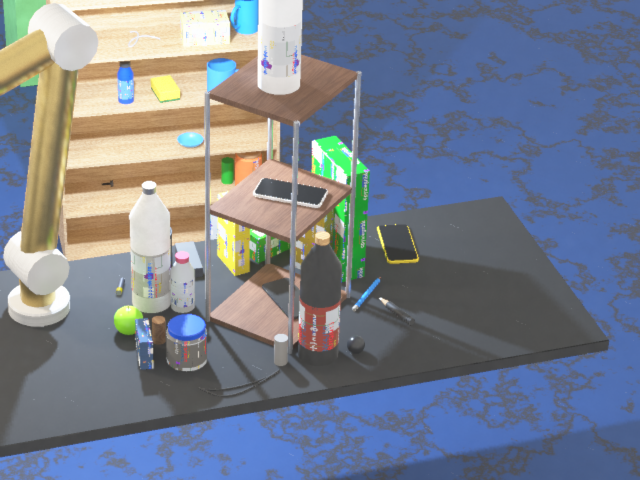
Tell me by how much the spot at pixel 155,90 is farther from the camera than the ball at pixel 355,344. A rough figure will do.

around 1.2 m

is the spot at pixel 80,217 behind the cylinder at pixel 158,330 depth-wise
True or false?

true

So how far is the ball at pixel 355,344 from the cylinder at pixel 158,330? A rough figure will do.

around 0.4 m

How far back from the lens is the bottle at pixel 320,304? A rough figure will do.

around 4.0 m

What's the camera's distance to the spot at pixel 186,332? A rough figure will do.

around 4.0 m

